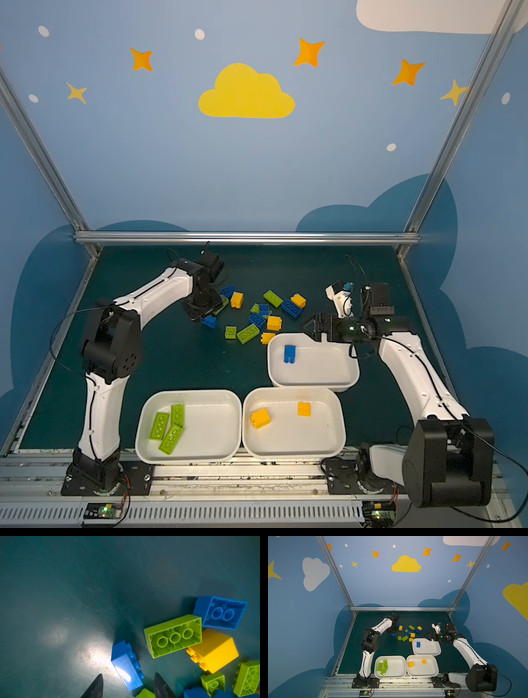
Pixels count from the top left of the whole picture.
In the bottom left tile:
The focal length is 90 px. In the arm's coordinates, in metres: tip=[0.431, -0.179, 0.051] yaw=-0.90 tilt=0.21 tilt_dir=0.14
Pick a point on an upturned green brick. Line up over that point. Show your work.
Upturned green brick: pixel (174, 635)
Where the gripper would land: (126, 669)
Offset right in the picture ≈ 0.063 m
Offset up in the picture ≈ 0.029 m
Picture right, in the arm's axes = (cos(yaw), sin(yaw)) = (cos(-0.90), sin(-0.90)) = (0.622, -0.783)
Picture up, in the arm's axes = (-sin(yaw), cos(yaw)) = (0.783, 0.622)
Move = offset right × picture right + offset up × picture up = 0.063 × (0.622, -0.783) + 0.029 × (0.783, 0.622) = (0.062, -0.031) m
New position = tip + move = (0.431, -0.179) + (0.062, -0.031) = (0.493, -0.210) m
Distance to move = √(0.062² + (-0.031)²) = 0.069 m
Lined up before moving (within 0.02 m)? 0.069 ≥ 0.02, so no
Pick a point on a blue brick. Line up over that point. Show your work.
Blue brick: pixel (220, 613)
Where the gripper would land: (126, 669)
Offset right in the picture ≈ 0.113 m
Offset up in the picture ≈ 0.057 m
Picture right, in the arm's axes = (cos(yaw), sin(yaw)) = (cos(-0.90), sin(-0.90)) = (0.622, -0.783)
Picture up, in the arm's axes = (-sin(yaw), cos(yaw)) = (0.783, 0.622)
Move = offset right × picture right + offset up × picture up = 0.113 × (0.622, -0.783) + 0.057 × (0.783, 0.622) = (0.115, -0.053) m
New position = tip + move = (0.431, -0.179) + (0.115, -0.053) = (0.546, -0.232) m
Distance to move = √(0.115² + (-0.053)²) = 0.127 m
Lined up before moving (within 0.02 m)? 0.127 ≥ 0.02, so no
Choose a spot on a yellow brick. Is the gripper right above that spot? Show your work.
Yellow brick: pixel (216, 650)
Where the gripper would land: (126, 669)
Offset right in the picture ≈ 0.108 m
Offset up in the picture ≈ 0.016 m
Picture right, in the arm's axes = (cos(yaw), sin(yaw)) = (cos(-0.90), sin(-0.90)) = (0.622, -0.783)
Picture up, in the arm's axes = (-sin(yaw), cos(yaw)) = (0.783, 0.622)
Move = offset right × picture right + offset up × picture up = 0.108 × (0.622, -0.783) + 0.016 × (0.783, 0.622) = (0.080, -0.075) m
New position = tip + move = (0.431, -0.179) + (0.080, -0.075) = (0.511, -0.254) m
Distance to move = √(0.080² + (-0.075)²) = 0.110 m
Lined up (within 0.02 m)? 0.110 ≥ 0.02, so no
